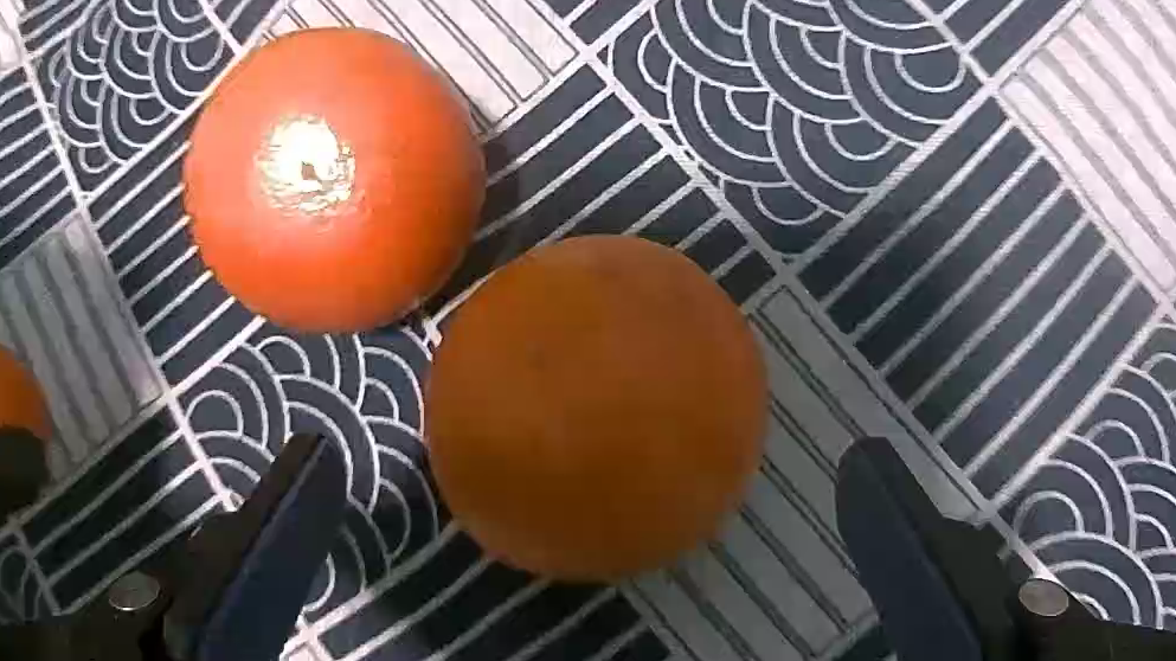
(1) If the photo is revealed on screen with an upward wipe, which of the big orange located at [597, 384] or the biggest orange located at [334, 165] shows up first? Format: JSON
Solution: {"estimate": "the big orange"}
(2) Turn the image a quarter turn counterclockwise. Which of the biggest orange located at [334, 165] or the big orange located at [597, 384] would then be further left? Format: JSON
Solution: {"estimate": "the biggest orange"}
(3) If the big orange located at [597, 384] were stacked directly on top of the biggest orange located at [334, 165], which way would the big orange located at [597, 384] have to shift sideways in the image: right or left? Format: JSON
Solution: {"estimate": "left"}
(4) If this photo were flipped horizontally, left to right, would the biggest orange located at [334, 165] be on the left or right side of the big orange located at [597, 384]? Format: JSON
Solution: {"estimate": "right"}
